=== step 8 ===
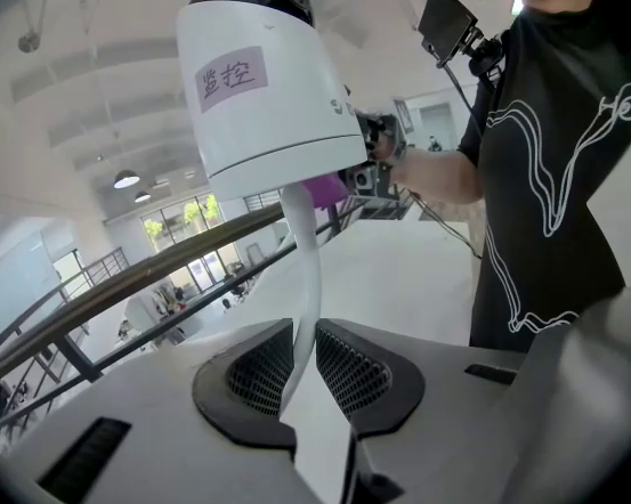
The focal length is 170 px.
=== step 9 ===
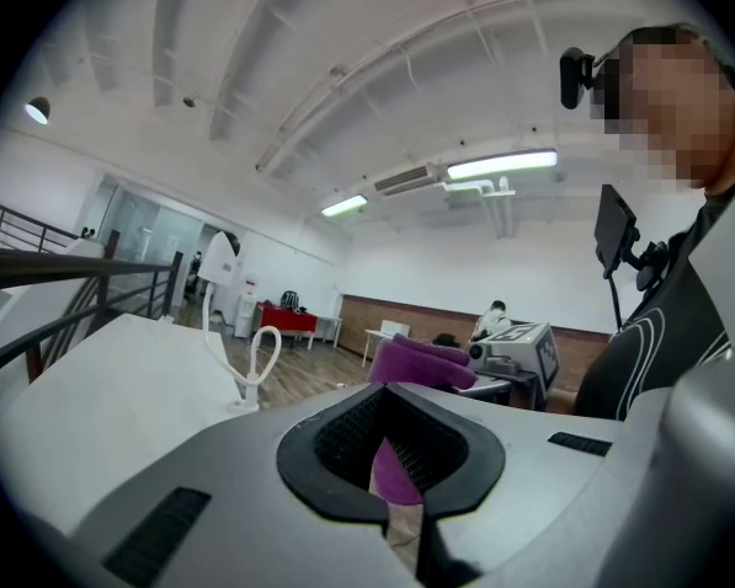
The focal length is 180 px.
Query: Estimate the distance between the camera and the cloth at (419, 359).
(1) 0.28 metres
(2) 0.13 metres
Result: (2) 0.13 metres
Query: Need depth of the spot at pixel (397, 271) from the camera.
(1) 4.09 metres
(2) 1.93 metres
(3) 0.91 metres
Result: (1) 4.09 metres
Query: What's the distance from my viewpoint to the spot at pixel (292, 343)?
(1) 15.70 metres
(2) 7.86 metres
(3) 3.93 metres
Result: (3) 3.93 metres
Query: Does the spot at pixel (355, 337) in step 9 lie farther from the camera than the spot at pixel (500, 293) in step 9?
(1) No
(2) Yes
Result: (2) Yes
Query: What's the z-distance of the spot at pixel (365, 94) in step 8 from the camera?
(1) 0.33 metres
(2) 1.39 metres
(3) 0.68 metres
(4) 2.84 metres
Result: (4) 2.84 metres
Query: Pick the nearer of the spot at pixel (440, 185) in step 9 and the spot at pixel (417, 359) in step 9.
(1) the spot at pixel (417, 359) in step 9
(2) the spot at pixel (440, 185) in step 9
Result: (1) the spot at pixel (417, 359) in step 9
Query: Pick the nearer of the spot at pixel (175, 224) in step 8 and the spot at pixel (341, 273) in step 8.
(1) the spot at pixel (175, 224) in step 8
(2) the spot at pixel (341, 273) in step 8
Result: (2) the spot at pixel (341, 273) in step 8
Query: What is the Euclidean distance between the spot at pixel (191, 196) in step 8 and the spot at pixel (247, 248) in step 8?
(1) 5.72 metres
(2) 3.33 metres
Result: (2) 3.33 metres
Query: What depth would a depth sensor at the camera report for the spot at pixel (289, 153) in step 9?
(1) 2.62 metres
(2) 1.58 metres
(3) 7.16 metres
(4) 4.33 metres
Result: (1) 2.62 metres
